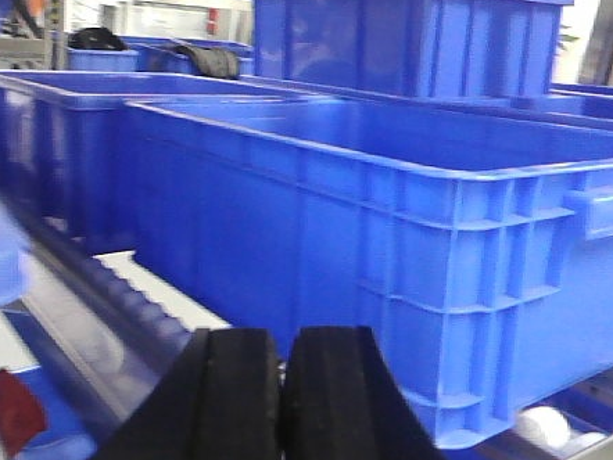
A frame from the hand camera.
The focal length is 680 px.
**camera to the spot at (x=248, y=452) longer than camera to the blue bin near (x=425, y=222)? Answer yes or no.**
no

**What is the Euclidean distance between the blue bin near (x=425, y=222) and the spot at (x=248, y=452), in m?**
0.303 m

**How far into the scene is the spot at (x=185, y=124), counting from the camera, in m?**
0.567 m

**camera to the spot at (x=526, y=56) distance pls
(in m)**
1.028 m

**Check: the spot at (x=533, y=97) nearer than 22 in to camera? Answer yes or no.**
no

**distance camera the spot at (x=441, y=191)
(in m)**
0.372 m

